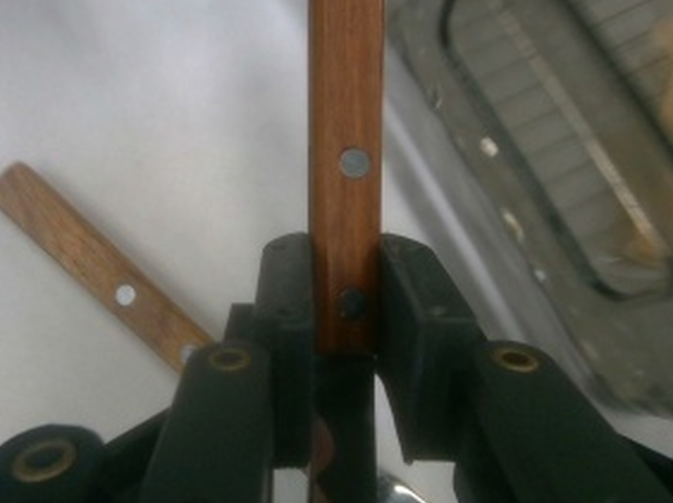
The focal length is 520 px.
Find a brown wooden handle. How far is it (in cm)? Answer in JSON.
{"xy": [22, 194], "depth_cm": 16.2}
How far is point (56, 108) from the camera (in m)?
0.180
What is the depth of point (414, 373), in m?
0.070
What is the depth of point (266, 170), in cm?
17.1
